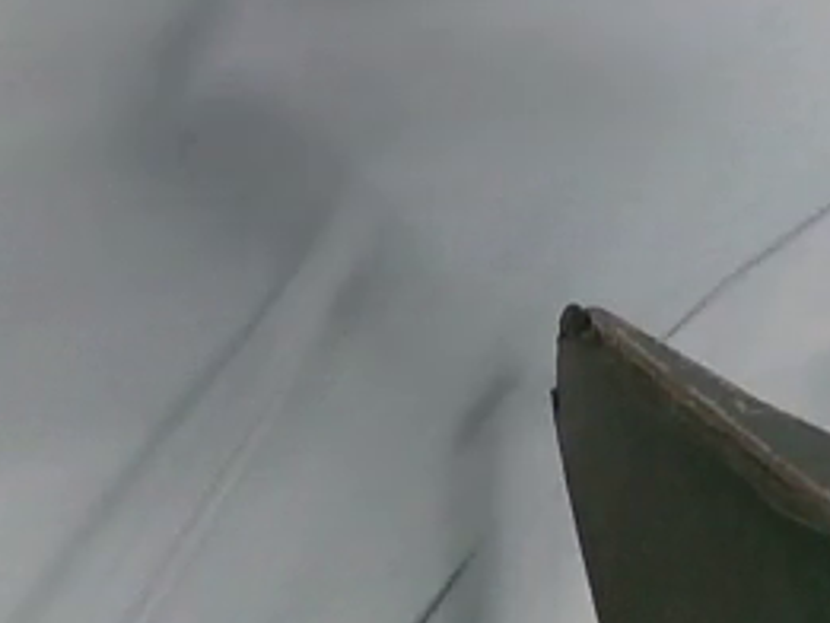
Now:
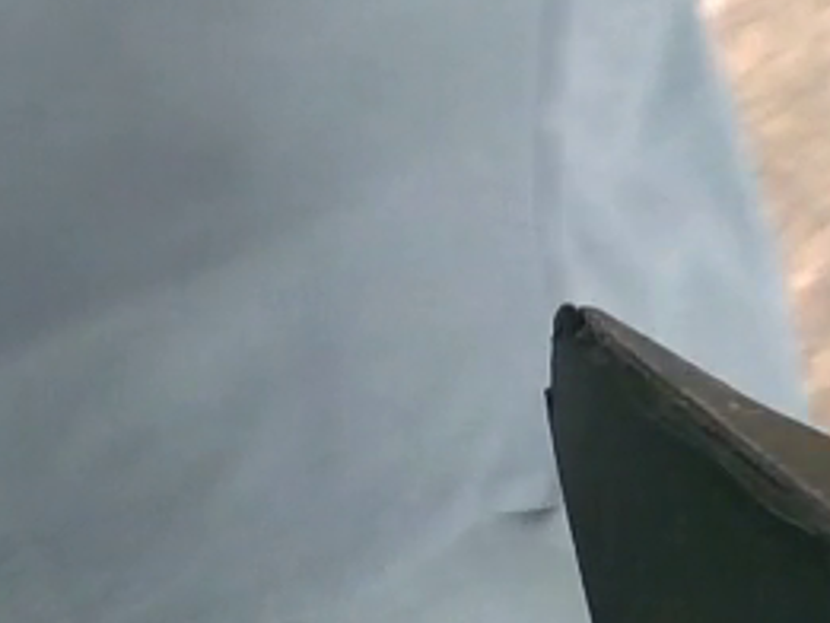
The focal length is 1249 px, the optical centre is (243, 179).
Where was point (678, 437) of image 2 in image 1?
on the gripper
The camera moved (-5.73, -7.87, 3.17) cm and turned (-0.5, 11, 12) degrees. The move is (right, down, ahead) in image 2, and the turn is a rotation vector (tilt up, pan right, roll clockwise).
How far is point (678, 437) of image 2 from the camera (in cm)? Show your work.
Same point in image 1: it moves with the camera, so can't triangulate
Estimated depth ≈ 10.4 cm
